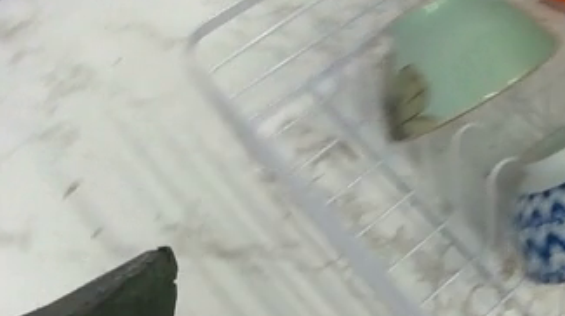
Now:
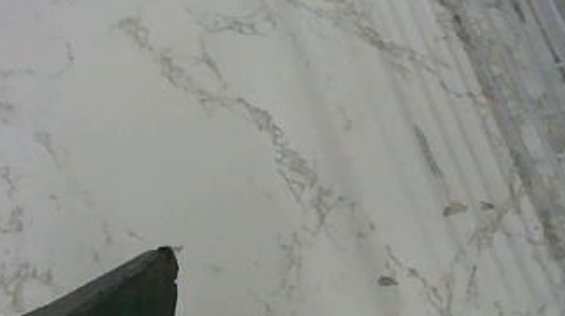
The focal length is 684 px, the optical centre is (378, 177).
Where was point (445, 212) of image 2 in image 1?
out of view
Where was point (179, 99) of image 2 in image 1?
out of view
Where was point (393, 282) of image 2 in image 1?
out of view
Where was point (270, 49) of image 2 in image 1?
hidden
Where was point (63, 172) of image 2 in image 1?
out of view
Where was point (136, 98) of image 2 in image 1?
out of view
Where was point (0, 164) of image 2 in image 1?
out of view
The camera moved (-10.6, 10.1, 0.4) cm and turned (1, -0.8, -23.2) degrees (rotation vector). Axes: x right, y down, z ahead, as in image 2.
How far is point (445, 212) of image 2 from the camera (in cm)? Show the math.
In image 1: out of view, so can't triangulate
Depth ≈ 40.2 cm
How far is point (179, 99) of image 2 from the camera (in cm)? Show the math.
In image 1: out of view, so can't triangulate
Depth ≈ 39.0 cm
